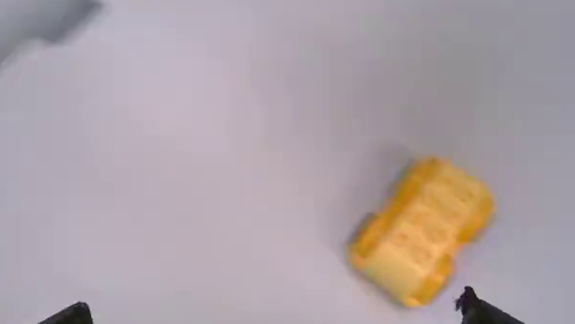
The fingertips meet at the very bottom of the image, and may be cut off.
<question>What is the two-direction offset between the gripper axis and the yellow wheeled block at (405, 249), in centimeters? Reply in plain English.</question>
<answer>To center the yellow wheeled block at (405, 249) on the tool axis, the gripper moves 7.6 centimeters right and 5.9 centimeters down.</answer>
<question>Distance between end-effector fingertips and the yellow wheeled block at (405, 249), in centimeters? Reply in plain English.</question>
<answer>From the fingertips, the distance to the yellow wheeled block at (405, 249) comes to 14.8 centimeters.</answer>
